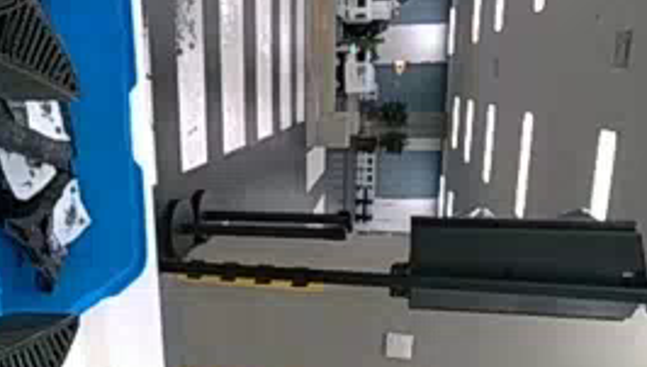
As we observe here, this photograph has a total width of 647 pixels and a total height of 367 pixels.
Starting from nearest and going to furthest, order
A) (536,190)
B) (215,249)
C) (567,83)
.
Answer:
(215,249)
(567,83)
(536,190)

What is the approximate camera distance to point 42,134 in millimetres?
373

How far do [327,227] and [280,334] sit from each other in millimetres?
609

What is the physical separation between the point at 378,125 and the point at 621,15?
681.9 cm

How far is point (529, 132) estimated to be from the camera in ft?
20.618

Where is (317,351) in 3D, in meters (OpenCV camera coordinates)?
(-0.037, 0.868, 2.698)

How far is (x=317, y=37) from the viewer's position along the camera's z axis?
721.0cm

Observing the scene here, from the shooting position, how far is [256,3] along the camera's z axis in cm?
419.5

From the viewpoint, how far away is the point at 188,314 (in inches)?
108.50

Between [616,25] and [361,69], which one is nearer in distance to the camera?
[616,25]

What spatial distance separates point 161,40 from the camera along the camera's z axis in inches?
98.05

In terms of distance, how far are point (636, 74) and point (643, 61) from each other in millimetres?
107

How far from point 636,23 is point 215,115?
3.024 m

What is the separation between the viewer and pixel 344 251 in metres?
2.977

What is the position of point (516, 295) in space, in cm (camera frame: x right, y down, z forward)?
(62.1, 36.7, 178.7)

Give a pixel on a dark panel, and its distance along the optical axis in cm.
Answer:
[519, 268], 179.4 cm

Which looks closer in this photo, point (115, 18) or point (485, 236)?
point (115, 18)

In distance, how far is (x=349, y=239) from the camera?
3.178m
